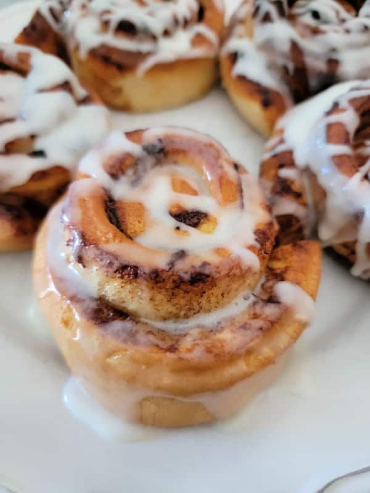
Need depth of the cinnamon roll at x=169, y=278 from the camera. Measure in cm.
21.0 centimeters
Please check if the cinnamon roll at x=169, y=278's width goes beyond 10 centimeters. Yes or no?
no
